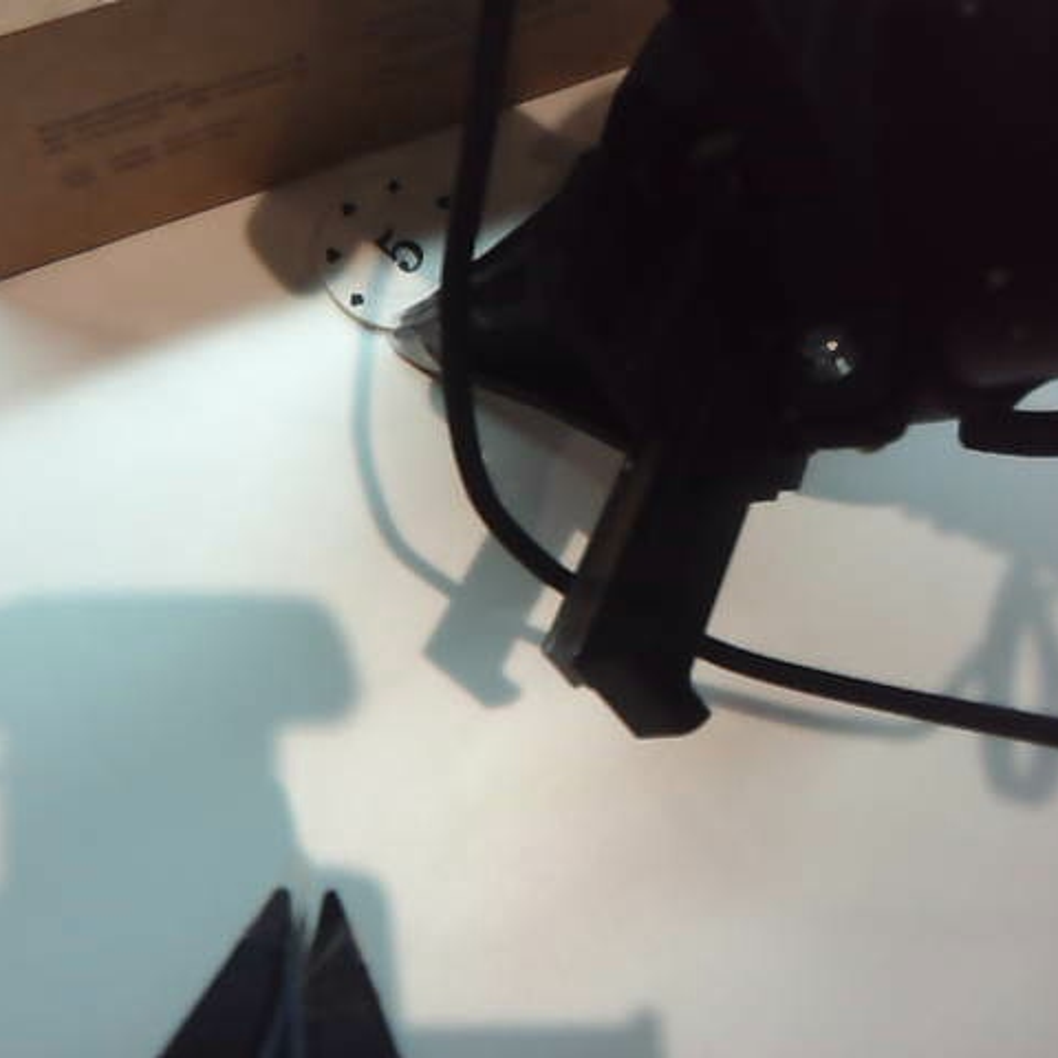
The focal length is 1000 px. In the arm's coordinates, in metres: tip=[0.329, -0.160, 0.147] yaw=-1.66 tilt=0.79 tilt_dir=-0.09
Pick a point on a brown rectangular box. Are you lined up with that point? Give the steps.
Brown rectangular box: pixel (58, 137)
Spot straight below the gripper: (352, 874)
Gap right in the picture ≈ -0.062 m
Gap up in the picture ≈ 0.142 m
Picture right, in the arm's axes = (cos(yaw), sin(yaw)) = (cos(-1.66), sin(-1.66)) = (-0.089, -0.996)
Picture up, in the arm's axes = (-sin(yaw), cos(yaw)) = (0.996, -0.089)
Move = gap right · picture right + gap up · picture up = -0.062 · (-0.089, -0.996) + 0.142 · (0.996, -0.089) = (0.147, 0.049) m
Goal = tip + move = (0.329, -0.160) + (0.147, 0.049) = (0.476, -0.111) m
Distance to move = √(0.147² + 0.049²) = 0.155 m
Lined up (within 0.02 m)? 0.155 ≥ 0.02, so no
